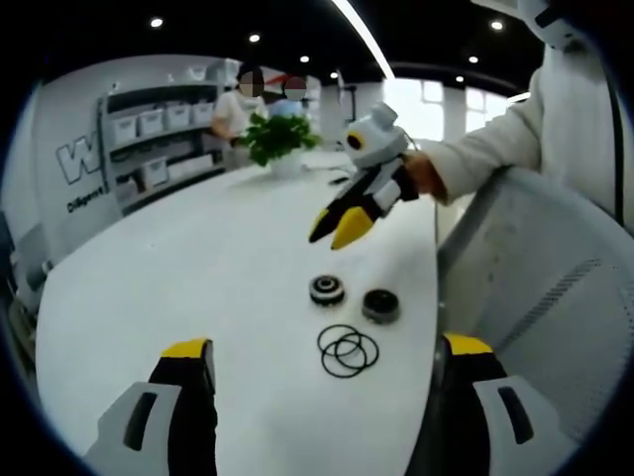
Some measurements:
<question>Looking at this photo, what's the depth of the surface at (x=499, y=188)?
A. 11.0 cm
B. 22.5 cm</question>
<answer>B</answer>
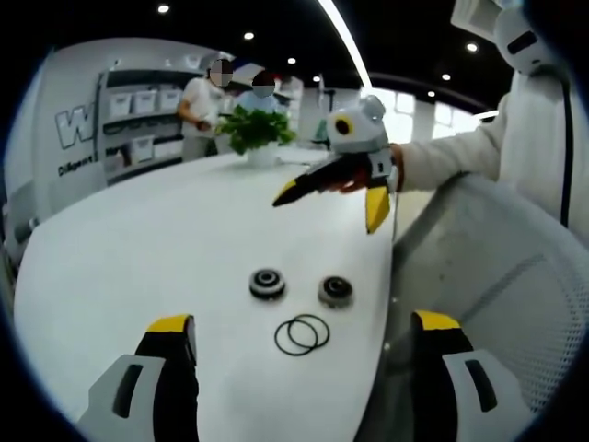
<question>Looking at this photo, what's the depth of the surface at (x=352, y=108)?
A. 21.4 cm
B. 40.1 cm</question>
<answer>A</answer>
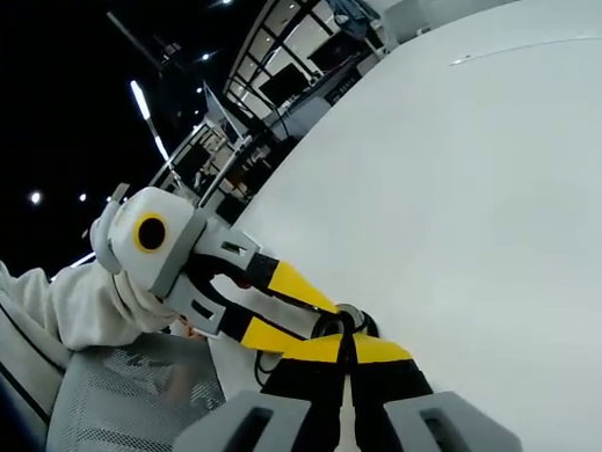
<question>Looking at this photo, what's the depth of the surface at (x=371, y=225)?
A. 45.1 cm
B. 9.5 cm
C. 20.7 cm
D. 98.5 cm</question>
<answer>C</answer>
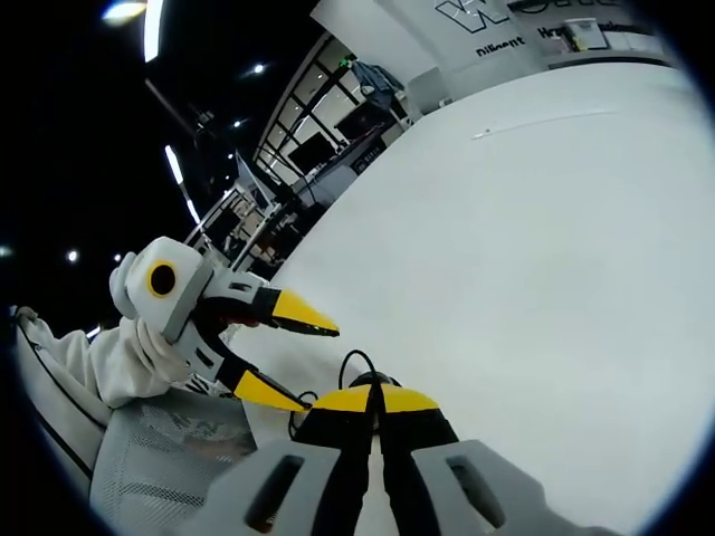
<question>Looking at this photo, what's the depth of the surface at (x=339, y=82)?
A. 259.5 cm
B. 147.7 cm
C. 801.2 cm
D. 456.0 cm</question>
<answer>A</answer>
